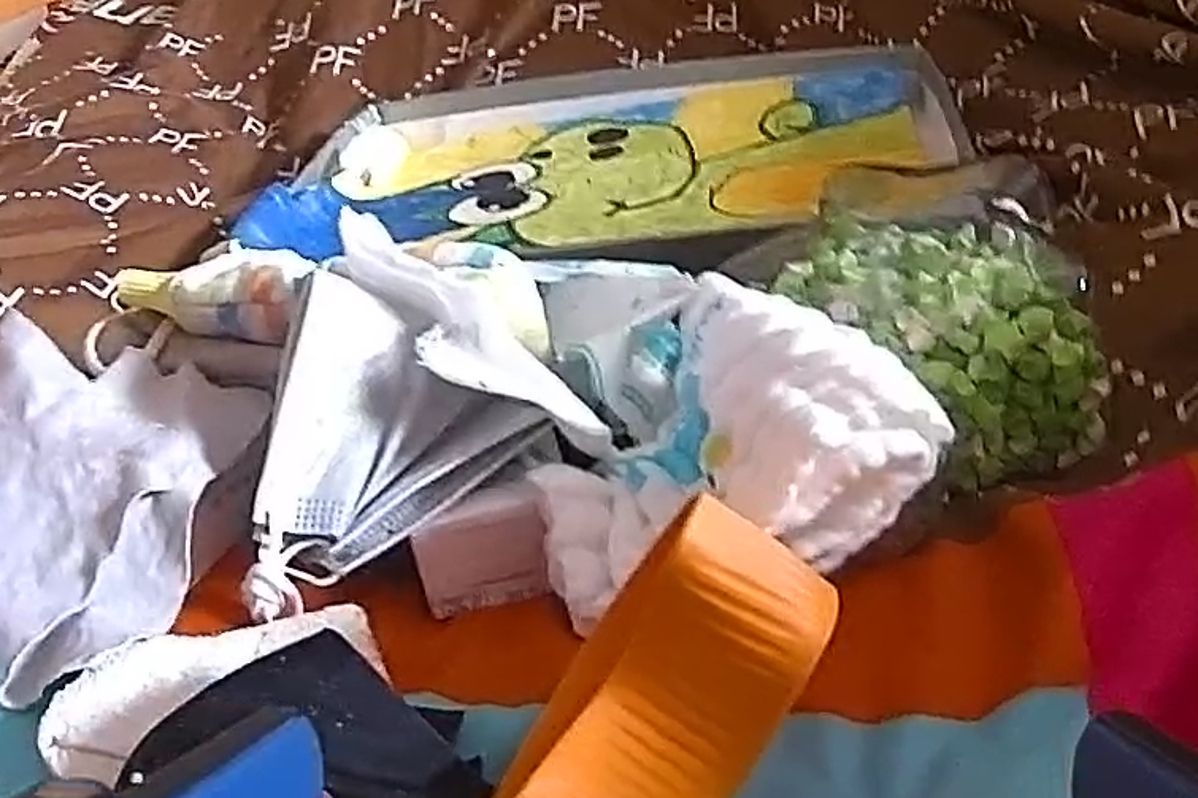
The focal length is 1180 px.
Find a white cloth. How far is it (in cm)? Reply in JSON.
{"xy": [792, 418], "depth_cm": 29.4}
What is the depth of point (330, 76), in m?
0.762
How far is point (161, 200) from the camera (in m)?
0.634
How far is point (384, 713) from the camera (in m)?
0.264
